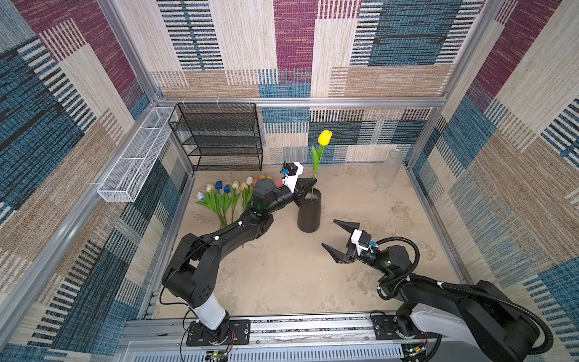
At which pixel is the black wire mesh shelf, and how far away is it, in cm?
(214, 140), 113.9 cm
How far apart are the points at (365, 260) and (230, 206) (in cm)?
65.1
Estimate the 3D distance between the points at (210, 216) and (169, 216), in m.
0.197
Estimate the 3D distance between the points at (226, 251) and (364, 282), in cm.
56.7
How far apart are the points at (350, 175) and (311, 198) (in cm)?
44.5
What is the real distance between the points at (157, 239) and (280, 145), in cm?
70.2
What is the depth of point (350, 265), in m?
0.888
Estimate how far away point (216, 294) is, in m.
0.824
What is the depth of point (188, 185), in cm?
122.1
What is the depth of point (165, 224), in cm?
102.2
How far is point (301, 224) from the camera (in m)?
0.996
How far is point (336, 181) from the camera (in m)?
1.181
